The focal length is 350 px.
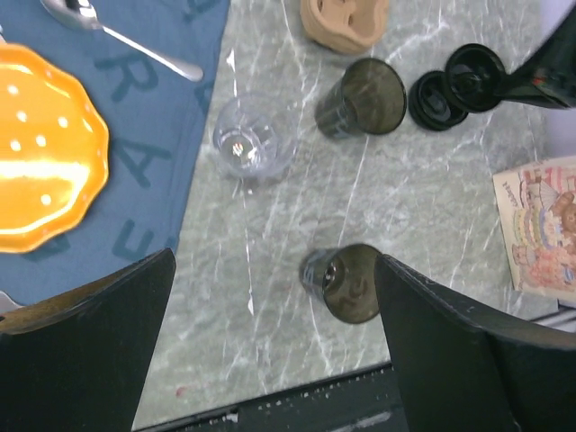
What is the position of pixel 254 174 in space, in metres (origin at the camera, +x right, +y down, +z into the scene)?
(-0.040, -0.055, 0.438)

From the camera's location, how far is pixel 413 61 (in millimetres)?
537

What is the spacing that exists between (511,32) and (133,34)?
63.2 centimetres

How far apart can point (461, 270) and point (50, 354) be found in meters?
0.601

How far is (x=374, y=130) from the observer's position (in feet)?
1.358

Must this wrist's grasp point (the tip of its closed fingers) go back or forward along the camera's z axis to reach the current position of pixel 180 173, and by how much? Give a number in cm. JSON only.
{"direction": "forward", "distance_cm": 25.3}

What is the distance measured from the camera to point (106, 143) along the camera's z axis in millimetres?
352

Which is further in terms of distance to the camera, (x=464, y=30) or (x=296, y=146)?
(x=464, y=30)

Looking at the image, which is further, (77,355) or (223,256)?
(223,256)

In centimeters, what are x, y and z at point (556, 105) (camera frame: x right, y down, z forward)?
(30.6, -12.8, 39.5)

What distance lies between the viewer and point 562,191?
1.643ft

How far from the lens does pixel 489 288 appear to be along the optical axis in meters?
0.594

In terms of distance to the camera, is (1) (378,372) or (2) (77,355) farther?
(1) (378,372)

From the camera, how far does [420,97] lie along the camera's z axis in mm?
504

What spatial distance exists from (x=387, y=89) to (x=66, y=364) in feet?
1.421

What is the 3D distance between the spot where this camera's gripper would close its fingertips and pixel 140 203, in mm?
284

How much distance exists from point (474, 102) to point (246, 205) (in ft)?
1.074

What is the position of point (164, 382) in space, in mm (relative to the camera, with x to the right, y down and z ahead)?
(-139, 186, 396)

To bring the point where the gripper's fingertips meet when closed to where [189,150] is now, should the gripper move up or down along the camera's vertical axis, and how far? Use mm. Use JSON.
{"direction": "up", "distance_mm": 96}

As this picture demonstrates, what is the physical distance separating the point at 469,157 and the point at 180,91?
0.462 meters

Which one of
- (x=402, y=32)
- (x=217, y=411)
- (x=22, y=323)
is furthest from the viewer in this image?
(x=402, y=32)

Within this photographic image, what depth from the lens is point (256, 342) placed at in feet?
1.436

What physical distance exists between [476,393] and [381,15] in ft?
1.530

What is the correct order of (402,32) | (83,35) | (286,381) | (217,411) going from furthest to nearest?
(402,32) → (286,381) → (217,411) → (83,35)

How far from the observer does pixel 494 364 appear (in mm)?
64

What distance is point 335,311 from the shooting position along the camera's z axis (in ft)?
1.256

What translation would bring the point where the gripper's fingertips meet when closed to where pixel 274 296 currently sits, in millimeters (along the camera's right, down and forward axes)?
(-9, 82, 298)
